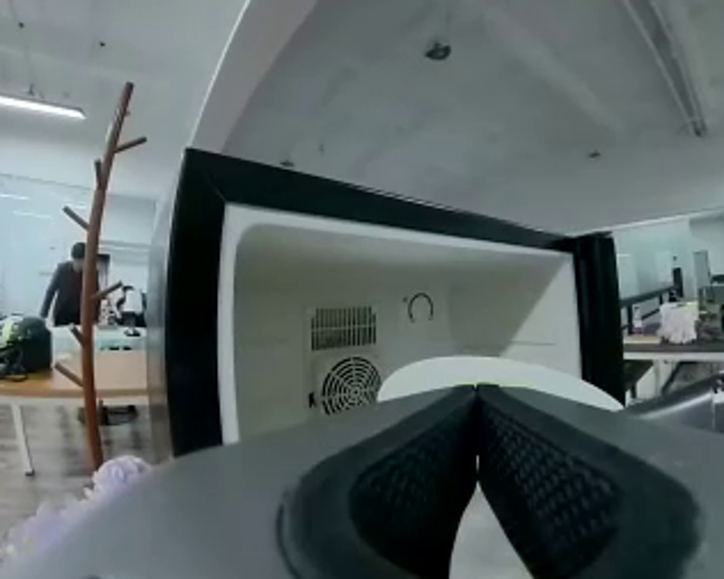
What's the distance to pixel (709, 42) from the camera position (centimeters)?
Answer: About 153.1 centimeters.
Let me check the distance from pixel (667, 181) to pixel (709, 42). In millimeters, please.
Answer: About 2305 millimeters.
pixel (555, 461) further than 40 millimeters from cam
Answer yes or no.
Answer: Yes.
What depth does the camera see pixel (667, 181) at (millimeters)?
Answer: About 3360 millimeters.
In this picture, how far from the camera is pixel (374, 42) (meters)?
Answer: About 2.506 meters.
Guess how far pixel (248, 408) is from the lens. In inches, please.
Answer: About 14.1 inches.
